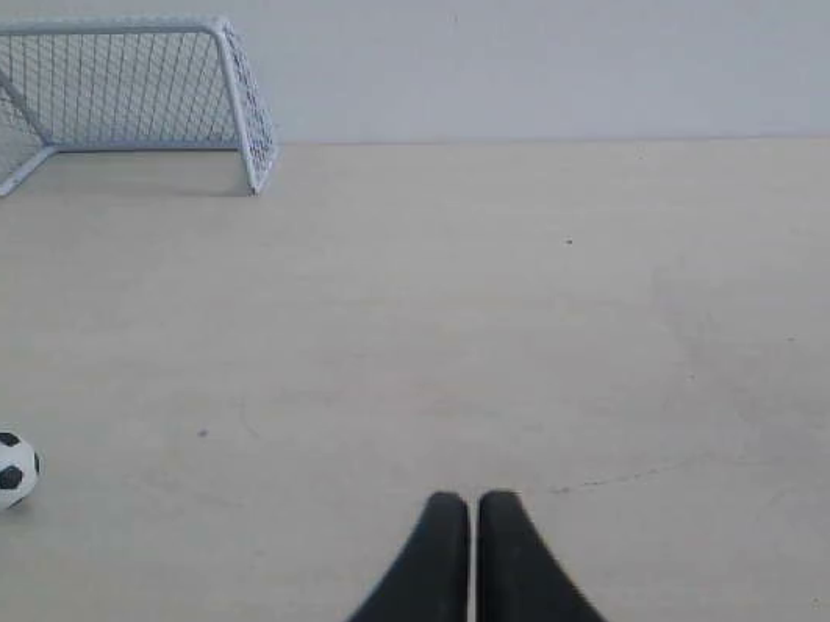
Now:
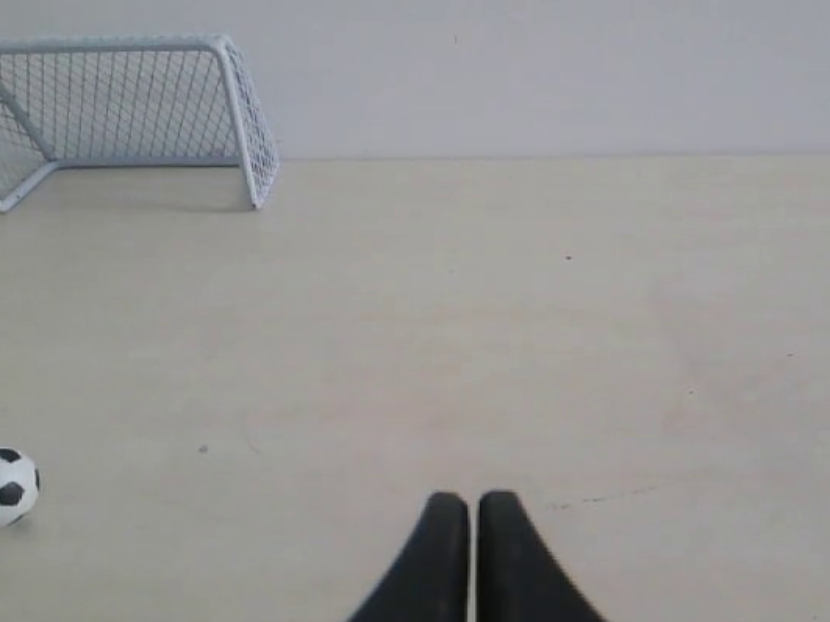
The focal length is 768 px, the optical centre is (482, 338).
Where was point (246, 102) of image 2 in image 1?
[244, 85]
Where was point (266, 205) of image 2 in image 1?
[265, 189]
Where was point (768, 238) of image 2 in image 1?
[770, 223]
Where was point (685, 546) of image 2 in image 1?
[684, 530]
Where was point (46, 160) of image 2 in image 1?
[44, 144]
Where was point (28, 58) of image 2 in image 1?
[24, 40]
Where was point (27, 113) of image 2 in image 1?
[24, 96]
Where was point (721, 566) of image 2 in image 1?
[720, 550]
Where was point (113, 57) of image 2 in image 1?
[110, 39]
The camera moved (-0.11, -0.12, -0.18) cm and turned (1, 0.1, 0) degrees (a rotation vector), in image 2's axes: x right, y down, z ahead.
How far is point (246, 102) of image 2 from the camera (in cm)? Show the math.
In image 1: (244, 85)
Lens distortion: small
With the camera's turn undone = (244, 85) rotated by (-1, -0.1, 0) degrees = (244, 100)
Parallax in x = 244 - 246 = -2 px, too small to triangulate
Estimated depth ≈ 56.8 cm
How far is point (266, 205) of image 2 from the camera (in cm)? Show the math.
In image 1: (265, 189)
Lens distortion: small
With the camera's turn undone = (265, 189) rotated by (-1, -0.1, 0) degrees = (264, 203)
Parallax in x = 264 - 266 = -2 px, too small to triangulate
Estimated depth ≈ 59.4 cm
